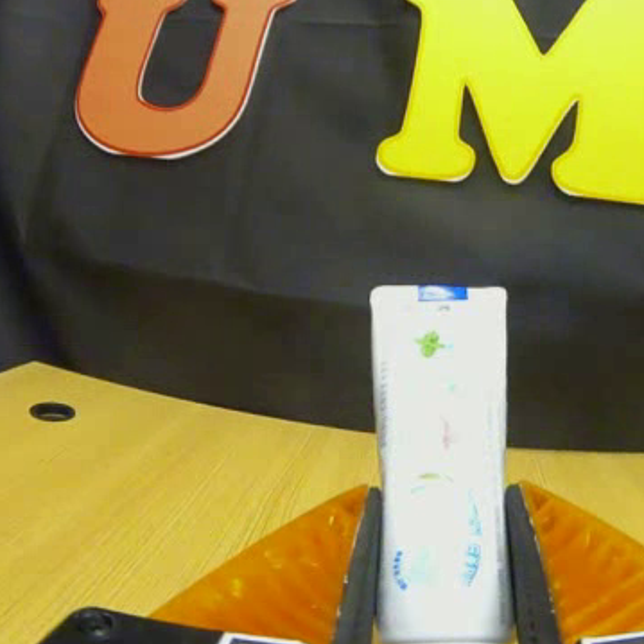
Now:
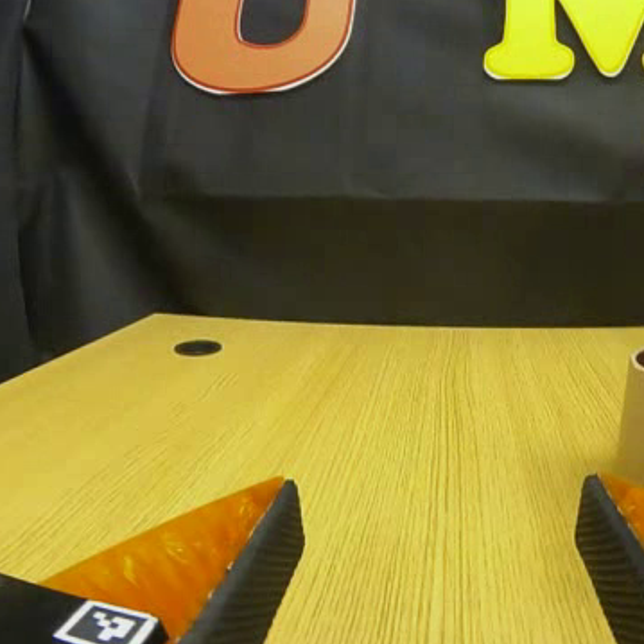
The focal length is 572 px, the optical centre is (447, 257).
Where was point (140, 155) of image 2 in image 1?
[32, 203]
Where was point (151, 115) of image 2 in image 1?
[47, 164]
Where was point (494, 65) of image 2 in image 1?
[387, 158]
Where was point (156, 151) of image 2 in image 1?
[47, 202]
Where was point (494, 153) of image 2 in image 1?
[370, 251]
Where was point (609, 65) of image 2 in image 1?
[512, 170]
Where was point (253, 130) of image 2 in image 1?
[138, 196]
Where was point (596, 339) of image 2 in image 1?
hidden
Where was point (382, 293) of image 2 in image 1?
[241, 381]
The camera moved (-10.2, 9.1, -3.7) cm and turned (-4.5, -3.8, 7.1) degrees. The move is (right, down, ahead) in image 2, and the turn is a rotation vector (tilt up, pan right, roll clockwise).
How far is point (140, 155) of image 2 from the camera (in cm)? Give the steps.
In image 1: (32, 203)
Lens distortion: too large to triangulate
Depth by eye ≈ 67.2 cm
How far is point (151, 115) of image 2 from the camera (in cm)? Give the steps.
In image 1: (47, 164)
Lens distortion: too large to triangulate
Depth by eye ≈ 66.9 cm
